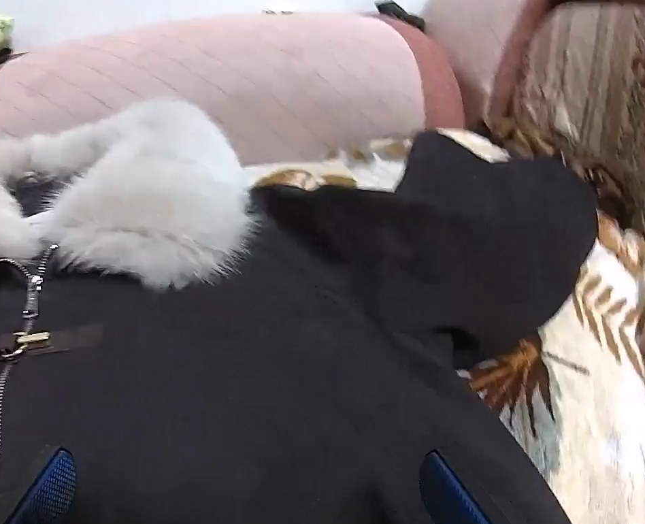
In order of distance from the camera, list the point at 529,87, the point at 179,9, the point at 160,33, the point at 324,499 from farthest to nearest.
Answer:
the point at 179,9, the point at 529,87, the point at 160,33, the point at 324,499

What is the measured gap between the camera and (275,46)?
0.53 meters

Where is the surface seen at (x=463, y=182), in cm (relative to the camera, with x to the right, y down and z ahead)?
(10.3, -6.0, 29.0)

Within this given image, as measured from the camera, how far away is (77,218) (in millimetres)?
262

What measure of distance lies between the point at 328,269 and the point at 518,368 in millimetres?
135

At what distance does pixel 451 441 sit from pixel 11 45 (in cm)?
89.6

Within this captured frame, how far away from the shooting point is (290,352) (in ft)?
0.69

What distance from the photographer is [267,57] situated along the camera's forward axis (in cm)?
52.4

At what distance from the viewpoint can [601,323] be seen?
0.899 ft

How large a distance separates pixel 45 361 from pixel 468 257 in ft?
0.82

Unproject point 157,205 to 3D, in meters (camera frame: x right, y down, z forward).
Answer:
(-0.111, -0.041, 0.271)

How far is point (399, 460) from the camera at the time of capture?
0.503ft

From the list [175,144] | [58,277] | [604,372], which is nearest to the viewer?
[604,372]

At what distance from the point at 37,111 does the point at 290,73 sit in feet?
1.12

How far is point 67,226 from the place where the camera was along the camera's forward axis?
0.26 m

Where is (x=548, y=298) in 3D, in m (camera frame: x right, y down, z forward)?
(0.151, 0.018, 0.249)

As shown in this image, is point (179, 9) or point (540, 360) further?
point (179, 9)

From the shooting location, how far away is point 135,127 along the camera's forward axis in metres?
0.34

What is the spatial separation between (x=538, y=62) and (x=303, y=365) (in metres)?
0.65

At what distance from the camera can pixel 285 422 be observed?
0.560 feet

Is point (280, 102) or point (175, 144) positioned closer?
point (175, 144)

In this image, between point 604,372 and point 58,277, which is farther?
point 58,277

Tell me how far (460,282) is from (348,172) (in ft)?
0.97
